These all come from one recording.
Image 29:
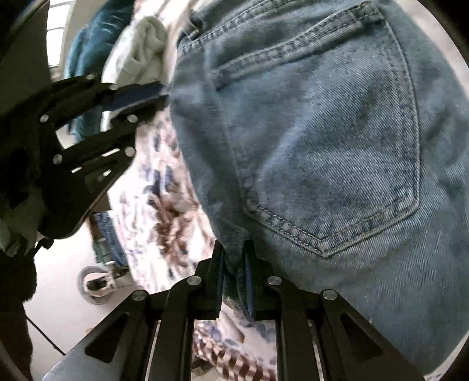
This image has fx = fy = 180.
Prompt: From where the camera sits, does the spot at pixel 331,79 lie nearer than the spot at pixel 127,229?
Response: yep

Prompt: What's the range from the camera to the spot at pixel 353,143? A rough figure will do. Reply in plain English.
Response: Roughly 9cm from the viewpoint.

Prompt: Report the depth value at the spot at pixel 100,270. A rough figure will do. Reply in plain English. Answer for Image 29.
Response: I'd estimate 147cm.

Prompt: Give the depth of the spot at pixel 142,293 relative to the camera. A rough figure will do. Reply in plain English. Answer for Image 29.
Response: 7cm, roughly.

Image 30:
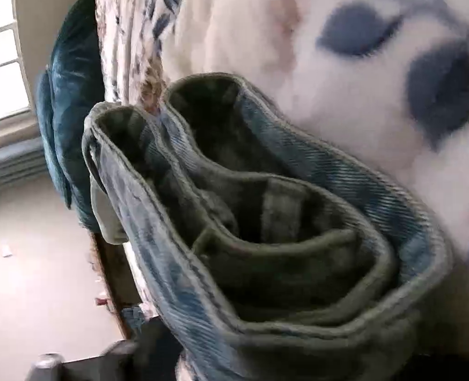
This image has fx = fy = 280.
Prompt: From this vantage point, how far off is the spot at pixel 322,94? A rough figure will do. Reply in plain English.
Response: About 9cm.

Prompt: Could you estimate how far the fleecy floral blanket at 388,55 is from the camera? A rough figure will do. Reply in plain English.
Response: The depth is 7cm.

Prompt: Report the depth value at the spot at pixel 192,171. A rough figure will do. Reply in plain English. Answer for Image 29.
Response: It's 14cm away.

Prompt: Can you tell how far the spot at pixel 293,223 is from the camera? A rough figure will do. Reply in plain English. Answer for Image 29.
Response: 12cm.

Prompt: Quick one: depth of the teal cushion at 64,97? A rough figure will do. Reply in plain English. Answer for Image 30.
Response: Its depth is about 89cm.

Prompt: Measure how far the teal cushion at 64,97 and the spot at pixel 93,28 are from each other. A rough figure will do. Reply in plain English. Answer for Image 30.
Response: The distance is about 33cm.

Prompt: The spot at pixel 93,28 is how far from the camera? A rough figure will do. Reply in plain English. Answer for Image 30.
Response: 94cm.

